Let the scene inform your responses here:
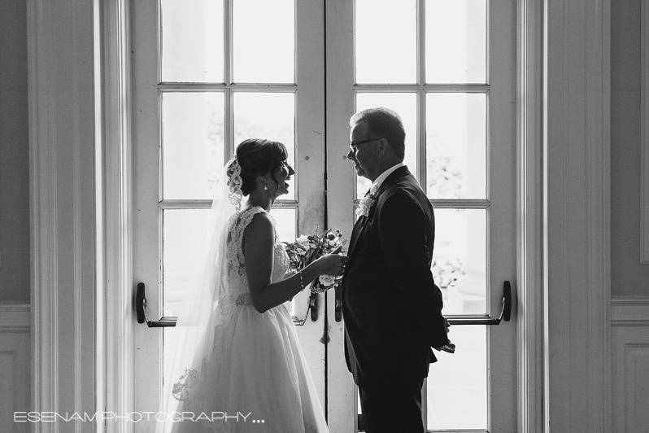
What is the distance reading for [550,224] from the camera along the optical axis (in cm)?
242

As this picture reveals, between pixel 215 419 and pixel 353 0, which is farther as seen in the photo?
pixel 353 0

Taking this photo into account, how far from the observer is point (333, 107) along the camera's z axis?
266cm

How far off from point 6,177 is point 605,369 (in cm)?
245

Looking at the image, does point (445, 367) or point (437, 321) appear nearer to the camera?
point (437, 321)

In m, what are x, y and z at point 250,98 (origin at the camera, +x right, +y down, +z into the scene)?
(-0.32, -0.51, 2.67)

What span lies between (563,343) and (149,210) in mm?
1783

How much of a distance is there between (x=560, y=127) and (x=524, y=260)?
1.83 feet

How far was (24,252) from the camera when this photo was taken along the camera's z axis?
7.84 feet

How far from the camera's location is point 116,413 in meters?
2.53

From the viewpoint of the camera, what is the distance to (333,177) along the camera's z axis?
266cm

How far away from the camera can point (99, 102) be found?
2420 millimetres

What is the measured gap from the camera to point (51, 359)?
7.72ft

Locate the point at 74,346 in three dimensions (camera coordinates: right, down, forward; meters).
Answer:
(-0.95, 0.49, 2.35)

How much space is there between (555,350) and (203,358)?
53.4 inches

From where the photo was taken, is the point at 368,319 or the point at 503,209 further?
the point at 503,209

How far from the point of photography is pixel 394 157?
2.30 meters

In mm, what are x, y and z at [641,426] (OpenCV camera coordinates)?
(1258, 832, 2451)

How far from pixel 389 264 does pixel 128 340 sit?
4.01ft

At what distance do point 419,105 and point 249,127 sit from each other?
29.2 inches

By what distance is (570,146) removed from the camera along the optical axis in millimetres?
2406
